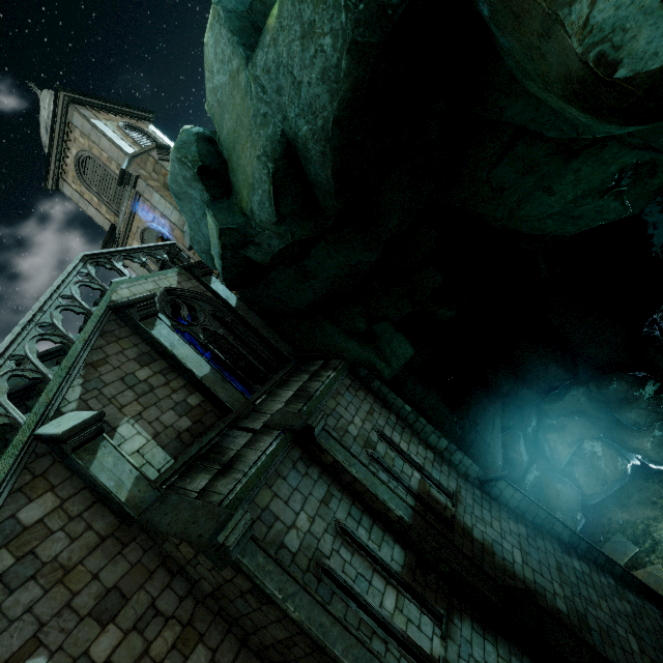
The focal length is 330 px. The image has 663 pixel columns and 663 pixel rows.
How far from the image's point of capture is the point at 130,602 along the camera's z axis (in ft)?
17.8

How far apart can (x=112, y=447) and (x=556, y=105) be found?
9648 mm

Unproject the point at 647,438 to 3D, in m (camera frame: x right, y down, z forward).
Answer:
(14.46, 4.90, 15.15)

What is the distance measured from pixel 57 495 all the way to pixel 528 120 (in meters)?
11.0

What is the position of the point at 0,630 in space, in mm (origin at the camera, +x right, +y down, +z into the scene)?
(-4528, 4089, 4535)

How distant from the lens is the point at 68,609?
197 inches

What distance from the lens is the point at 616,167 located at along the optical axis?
6.86 metres

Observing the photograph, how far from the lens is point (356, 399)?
35.6ft

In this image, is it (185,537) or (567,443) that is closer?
(185,537)

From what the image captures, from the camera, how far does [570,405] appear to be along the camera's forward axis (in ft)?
56.1

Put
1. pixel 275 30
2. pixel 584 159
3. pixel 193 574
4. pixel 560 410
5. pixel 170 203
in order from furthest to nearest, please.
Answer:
pixel 560 410, pixel 170 203, pixel 584 159, pixel 193 574, pixel 275 30

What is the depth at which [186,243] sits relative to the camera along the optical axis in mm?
15633

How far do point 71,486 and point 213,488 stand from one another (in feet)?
8.16

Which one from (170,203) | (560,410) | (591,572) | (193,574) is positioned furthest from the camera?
(560,410)

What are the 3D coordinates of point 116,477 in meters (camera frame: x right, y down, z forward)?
(-3.99, 2.70, 6.15)

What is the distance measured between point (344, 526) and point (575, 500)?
48.7 feet

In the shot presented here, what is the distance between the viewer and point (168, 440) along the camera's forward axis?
756 cm

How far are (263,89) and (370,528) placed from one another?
923 centimetres

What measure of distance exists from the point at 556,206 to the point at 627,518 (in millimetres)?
15050

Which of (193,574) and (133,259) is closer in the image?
(193,574)

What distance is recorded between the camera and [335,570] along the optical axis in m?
6.59

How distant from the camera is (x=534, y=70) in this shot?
4254 millimetres

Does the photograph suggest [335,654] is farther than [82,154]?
No
